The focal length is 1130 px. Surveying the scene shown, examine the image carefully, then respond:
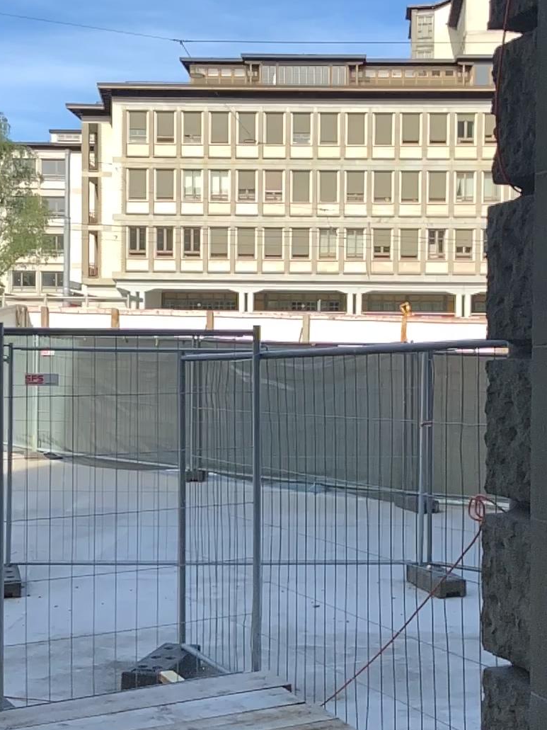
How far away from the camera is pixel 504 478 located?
353 cm

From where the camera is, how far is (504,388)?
11.6ft

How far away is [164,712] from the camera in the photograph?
5.05 m

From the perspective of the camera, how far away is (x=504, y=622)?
352 centimetres
